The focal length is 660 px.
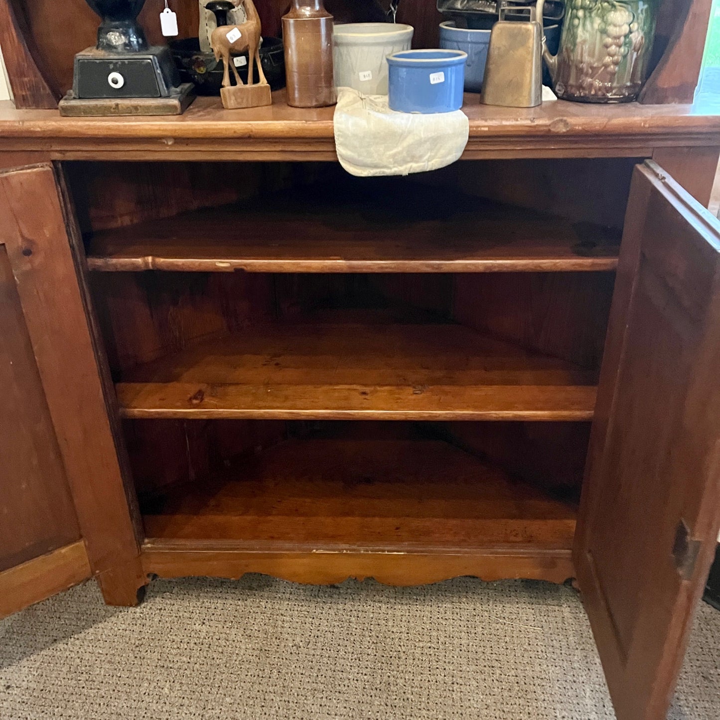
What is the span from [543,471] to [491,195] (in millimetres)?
625

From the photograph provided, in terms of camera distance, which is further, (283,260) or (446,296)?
(446,296)

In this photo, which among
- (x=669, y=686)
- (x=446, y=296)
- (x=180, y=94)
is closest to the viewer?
(x=669, y=686)

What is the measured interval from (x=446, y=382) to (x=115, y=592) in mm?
804

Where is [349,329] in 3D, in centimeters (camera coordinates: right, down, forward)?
(-2, -7, 146)

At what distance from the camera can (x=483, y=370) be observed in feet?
4.26

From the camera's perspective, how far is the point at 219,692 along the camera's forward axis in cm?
121

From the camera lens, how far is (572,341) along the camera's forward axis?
4.37ft

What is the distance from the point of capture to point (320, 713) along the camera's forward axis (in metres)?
1.17

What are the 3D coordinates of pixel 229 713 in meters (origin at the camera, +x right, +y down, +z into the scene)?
(-0.23, 0.63, 1.17)

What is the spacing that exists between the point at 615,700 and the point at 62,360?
1.04 metres

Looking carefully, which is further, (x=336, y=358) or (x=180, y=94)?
(x=336, y=358)

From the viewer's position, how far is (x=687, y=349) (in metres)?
0.77

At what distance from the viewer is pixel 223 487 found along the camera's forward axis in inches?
59.5

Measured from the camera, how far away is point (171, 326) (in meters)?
1.40

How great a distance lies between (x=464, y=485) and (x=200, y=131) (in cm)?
95

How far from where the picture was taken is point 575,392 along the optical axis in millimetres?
1214

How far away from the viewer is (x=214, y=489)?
151cm

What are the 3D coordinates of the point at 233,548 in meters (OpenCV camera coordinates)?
(-0.26, 0.38, 1.33)

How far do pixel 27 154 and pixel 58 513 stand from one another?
0.64 m

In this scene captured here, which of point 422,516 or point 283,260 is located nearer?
point 283,260

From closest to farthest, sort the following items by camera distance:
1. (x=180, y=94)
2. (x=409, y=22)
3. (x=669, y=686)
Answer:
1. (x=669, y=686)
2. (x=180, y=94)
3. (x=409, y=22)

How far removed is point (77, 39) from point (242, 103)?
13.1 inches
